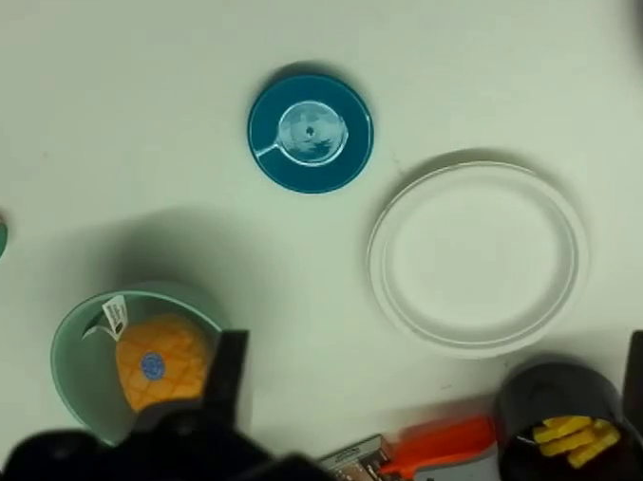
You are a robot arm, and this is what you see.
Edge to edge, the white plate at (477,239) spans 173 mm.
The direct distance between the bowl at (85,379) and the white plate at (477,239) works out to 353 mm.
